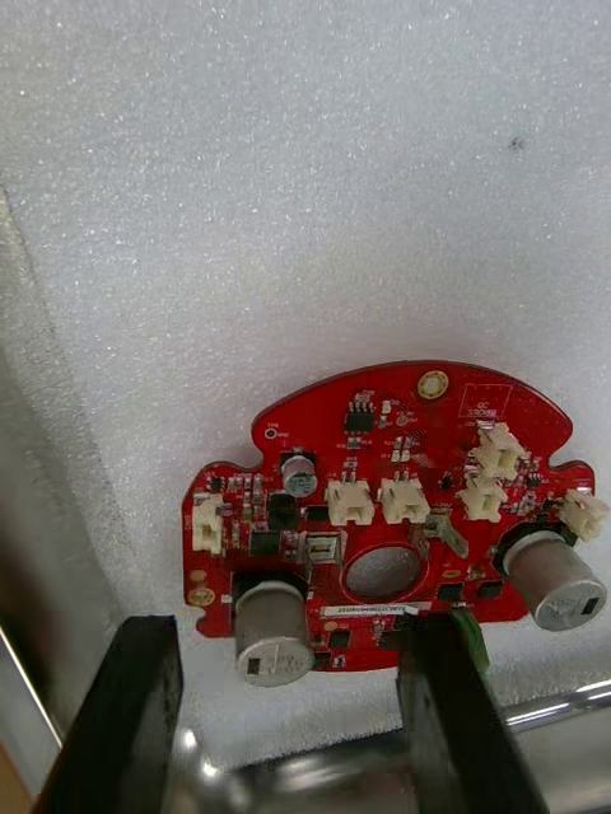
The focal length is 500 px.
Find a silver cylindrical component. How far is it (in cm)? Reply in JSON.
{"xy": [273, 626], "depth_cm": 10.2}
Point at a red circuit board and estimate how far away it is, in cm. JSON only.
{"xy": [439, 441], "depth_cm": 10.1}
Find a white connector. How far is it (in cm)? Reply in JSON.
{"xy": [397, 501], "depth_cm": 10.1}
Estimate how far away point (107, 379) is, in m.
0.101
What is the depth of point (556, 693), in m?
0.150
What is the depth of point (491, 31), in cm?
9.1
